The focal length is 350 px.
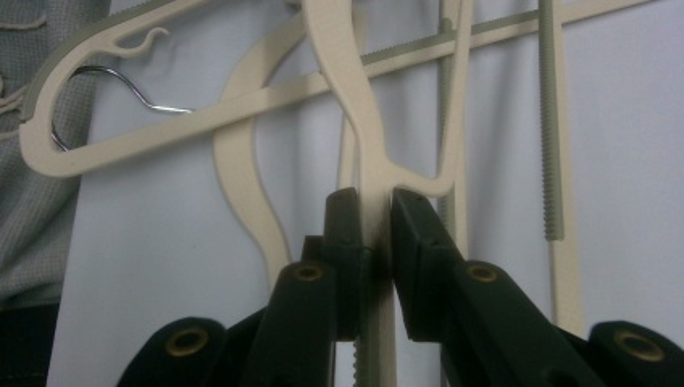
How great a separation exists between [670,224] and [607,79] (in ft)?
0.29

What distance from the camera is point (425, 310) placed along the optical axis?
75mm

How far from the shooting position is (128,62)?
0.603ft

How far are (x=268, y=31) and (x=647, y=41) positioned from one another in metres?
0.23

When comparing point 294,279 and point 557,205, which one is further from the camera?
point 557,205

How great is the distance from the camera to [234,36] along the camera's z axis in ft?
0.63

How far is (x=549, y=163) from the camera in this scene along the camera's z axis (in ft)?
0.61

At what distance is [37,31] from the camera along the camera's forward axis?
0.685 feet

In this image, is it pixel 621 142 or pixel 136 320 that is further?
pixel 621 142

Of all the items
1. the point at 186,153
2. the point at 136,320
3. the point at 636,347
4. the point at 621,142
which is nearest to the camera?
the point at 636,347

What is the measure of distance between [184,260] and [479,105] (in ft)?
0.56

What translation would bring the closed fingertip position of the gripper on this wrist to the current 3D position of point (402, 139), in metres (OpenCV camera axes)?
(0.023, -0.035, 0.073)

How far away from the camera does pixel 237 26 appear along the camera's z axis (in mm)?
194

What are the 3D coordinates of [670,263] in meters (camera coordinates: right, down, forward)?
(0.170, 0.036, 0.180)

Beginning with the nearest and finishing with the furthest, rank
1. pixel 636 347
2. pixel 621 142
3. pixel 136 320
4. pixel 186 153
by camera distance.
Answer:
1. pixel 636 347
2. pixel 136 320
3. pixel 186 153
4. pixel 621 142

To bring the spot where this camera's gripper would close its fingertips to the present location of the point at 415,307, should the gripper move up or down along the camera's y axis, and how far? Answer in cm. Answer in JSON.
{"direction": "down", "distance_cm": 1.8}

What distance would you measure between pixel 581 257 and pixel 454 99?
4.09 inches

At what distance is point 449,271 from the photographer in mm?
72

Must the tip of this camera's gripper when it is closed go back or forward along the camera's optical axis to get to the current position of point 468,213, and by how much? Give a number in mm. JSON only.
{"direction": "forward", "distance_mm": 66}

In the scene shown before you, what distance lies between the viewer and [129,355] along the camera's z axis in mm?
149

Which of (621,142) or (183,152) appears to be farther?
(621,142)

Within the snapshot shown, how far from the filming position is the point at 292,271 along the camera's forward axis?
0.226 feet

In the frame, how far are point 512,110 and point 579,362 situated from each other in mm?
174

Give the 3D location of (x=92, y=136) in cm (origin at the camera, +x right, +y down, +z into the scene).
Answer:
(-12.3, -2.8, 17.2)

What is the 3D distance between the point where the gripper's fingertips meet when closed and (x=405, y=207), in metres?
0.03

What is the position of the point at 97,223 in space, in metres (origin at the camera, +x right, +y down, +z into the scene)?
(-0.114, 0.014, 0.162)

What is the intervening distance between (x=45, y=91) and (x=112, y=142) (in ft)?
0.14
